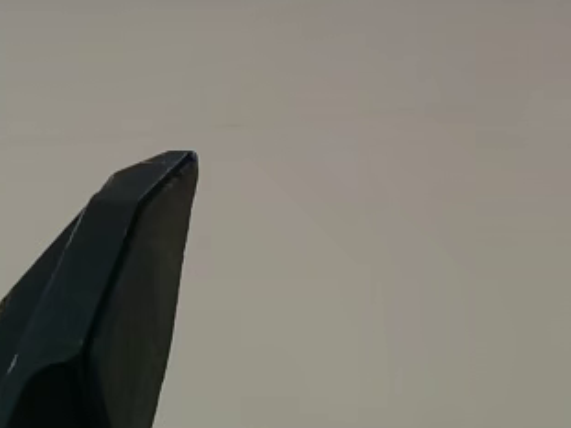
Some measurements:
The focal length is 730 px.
nearest pick (pixel (94, 326), pixel (151, 188)): Pixel (94, 326).
direct distance pixel (123, 318)–pixel (94, 326): 0.008 metres.
measured distance pixel (151, 188) to pixel (50, 292): 0.023 metres.
camera range to pixel (50, 292): 0.084 metres.
